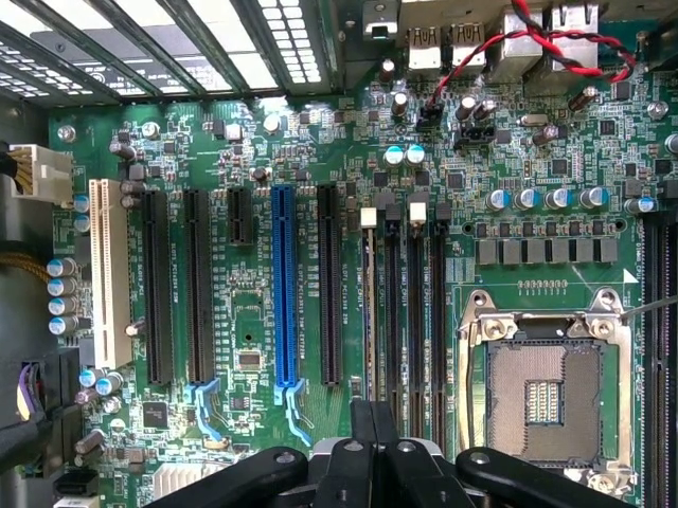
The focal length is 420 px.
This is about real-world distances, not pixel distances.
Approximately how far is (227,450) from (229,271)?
0.09 meters

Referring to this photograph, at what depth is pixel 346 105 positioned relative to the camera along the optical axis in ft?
0.63

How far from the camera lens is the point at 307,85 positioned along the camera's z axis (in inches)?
7.16

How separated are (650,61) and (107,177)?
252mm

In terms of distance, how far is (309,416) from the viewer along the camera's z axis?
0.20 meters

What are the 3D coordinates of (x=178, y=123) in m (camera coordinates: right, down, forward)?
(-0.076, -0.064, 0.197)

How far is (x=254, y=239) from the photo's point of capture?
196 mm

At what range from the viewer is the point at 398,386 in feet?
0.63

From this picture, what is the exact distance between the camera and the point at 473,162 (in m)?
0.19

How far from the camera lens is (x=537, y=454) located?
18.7cm

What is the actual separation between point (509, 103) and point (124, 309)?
0.20 meters

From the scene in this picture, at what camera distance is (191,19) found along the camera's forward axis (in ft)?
0.42

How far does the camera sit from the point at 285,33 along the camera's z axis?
0.14 metres

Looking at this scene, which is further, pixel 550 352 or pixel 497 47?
pixel 550 352

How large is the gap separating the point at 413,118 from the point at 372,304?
87 millimetres

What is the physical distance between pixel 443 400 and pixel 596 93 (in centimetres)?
14.7

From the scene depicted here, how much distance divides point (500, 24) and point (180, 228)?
6.42 inches

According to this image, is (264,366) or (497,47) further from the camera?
(264,366)

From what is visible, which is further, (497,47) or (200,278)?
(200,278)

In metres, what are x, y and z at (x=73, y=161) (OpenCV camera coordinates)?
(-0.128, -0.047, 0.199)

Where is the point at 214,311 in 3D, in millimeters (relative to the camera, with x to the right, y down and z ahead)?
(-59, 25, 198)
